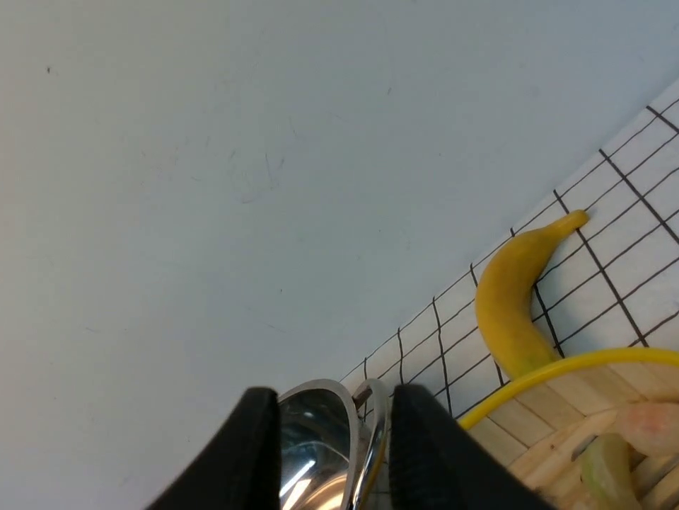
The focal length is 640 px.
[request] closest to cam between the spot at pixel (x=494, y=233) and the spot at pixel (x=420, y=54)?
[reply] The spot at pixel (x=420, y=54).
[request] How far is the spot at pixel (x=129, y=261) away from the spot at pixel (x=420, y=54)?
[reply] Approximately 31.7 cm.
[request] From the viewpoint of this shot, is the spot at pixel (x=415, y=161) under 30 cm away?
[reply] No.
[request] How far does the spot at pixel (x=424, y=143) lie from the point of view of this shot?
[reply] Approximately 54.2 cm.
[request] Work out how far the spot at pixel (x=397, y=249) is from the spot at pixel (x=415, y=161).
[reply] Approximately 8.6 cm.
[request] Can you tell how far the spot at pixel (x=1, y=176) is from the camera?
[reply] Approximately 54.6 cm.
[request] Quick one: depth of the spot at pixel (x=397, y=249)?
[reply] Approximately 59.2 cm.
